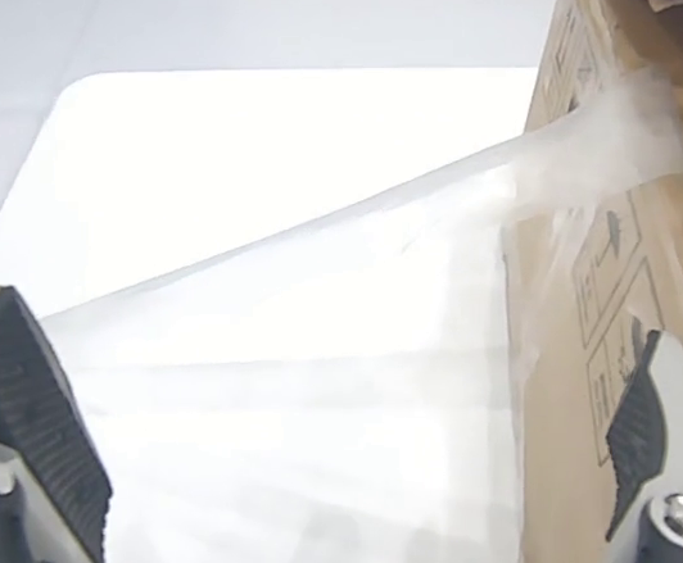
Question: Quick one: depth of the point at (x=411, y=7) (millimeters)?
Answer: Approx. 1880 millimetres

Question: From the camera, how far is the point at (x=324, y=332) (millimeters)?
Answer: Approx. 321 millimetres

Question: nearer the camera? the point at (x=220, y=182) or the point at (x=113, y=314)
Answer: The point at (x=113, y=314)

Question: Please tell me the depth of the point at (x=308, y=430) as seen from the camera. Use millimeters.
Answer: Approx. 284 millimetres

Question: Say the depth of the point at (x=582, y=26). Use millimeters.
Answer: Approx. 217 millimetres

